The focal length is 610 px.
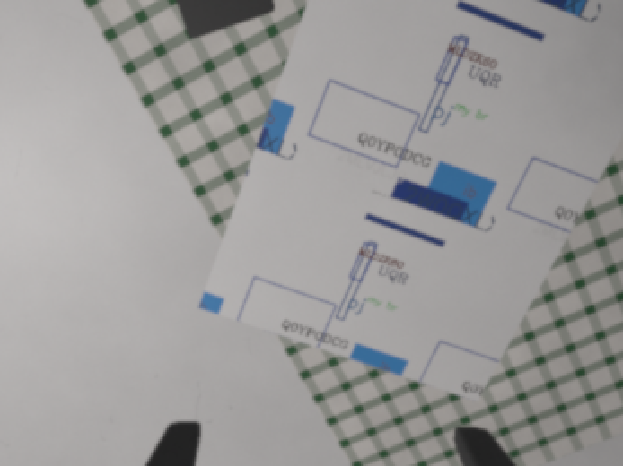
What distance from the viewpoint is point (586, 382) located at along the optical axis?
1.449 ft

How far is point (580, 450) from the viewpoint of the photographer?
0.461m

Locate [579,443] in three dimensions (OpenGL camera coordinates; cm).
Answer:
(19.4, -15.4, -45.7)

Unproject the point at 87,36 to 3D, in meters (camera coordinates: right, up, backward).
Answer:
(-0.135, 0.118, -0.358)

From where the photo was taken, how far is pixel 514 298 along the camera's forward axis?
419 mm

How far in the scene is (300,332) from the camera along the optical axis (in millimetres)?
420

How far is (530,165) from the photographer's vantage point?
15.44 inches

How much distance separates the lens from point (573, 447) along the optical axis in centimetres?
45.8

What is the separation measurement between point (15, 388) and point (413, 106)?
339mm

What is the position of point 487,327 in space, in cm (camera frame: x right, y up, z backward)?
(12.0, -6.5, -42.5)

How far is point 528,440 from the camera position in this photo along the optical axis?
0.454 metres

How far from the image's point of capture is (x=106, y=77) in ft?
1.198

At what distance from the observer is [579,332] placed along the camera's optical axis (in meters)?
0.429
